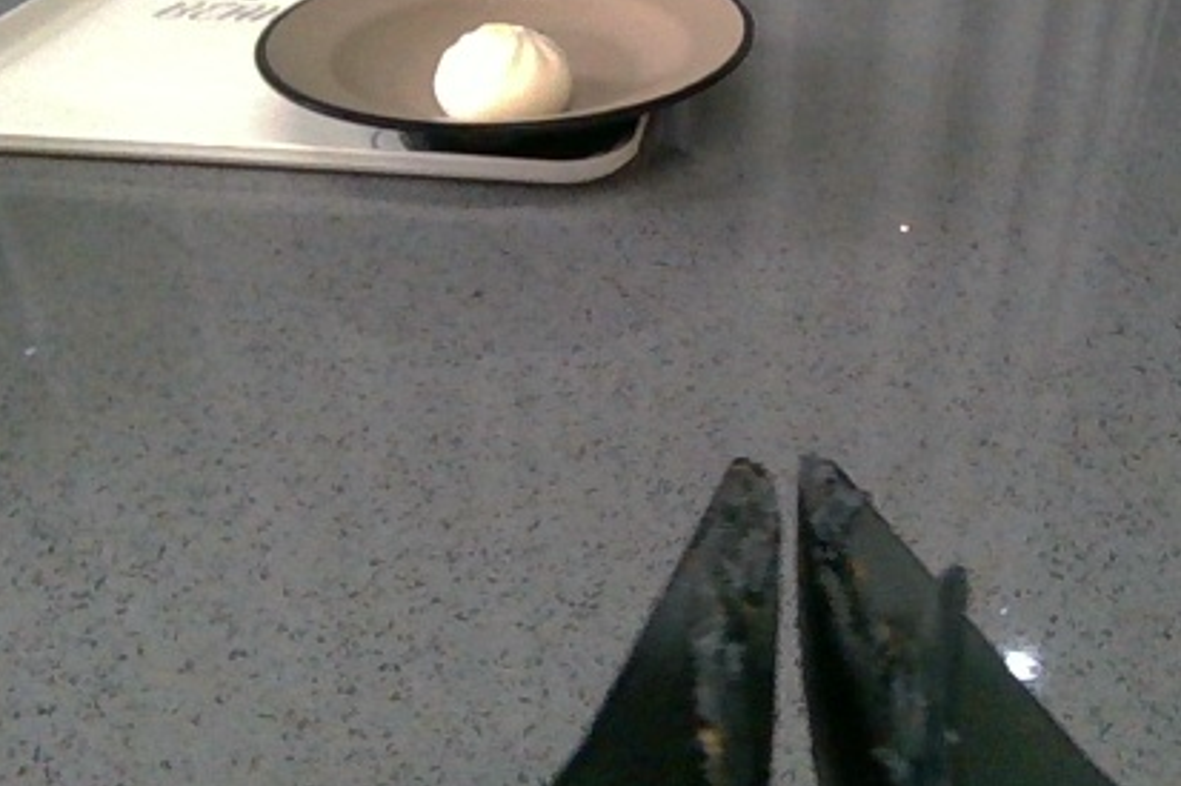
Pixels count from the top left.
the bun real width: 56 millimetres
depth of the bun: 466 millimetres
